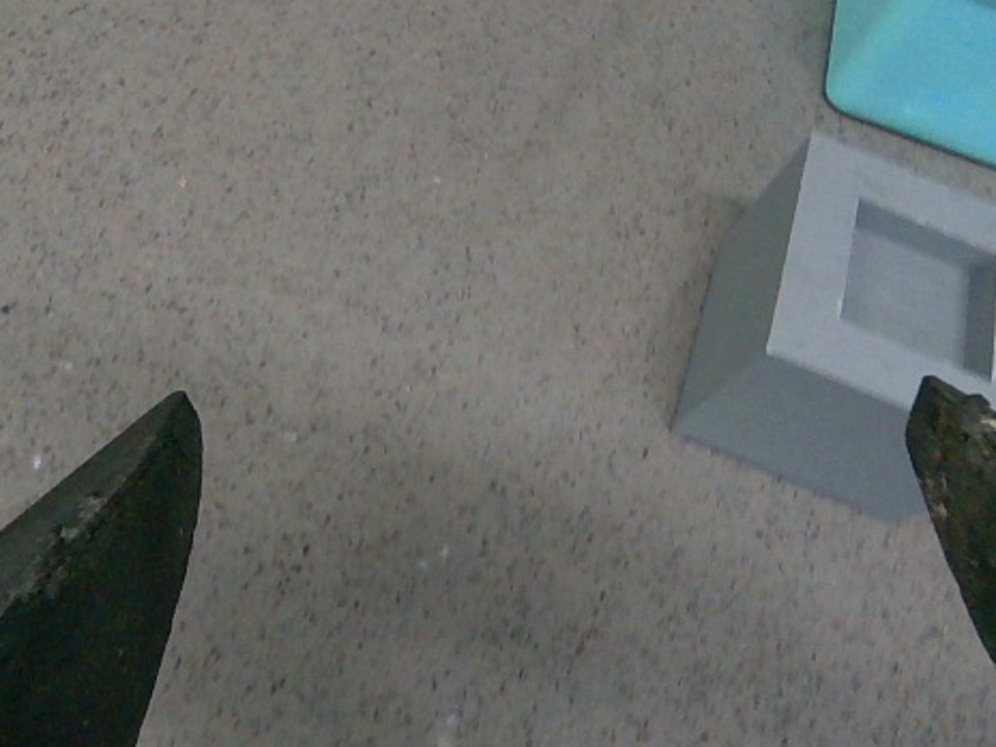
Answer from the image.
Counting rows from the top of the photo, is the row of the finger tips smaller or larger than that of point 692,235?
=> Larger
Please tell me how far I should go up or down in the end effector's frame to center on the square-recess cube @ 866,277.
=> 7.9cm down
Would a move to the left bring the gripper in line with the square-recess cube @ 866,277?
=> No
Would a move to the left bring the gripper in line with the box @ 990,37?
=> No
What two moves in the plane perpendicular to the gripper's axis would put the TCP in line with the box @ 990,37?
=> 20.2cm right, 2.6cm down
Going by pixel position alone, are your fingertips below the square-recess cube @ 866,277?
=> Yes
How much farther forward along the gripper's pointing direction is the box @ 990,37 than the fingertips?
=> Roughly 26.0cm
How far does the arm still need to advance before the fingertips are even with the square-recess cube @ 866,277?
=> Roughly 16.2cm
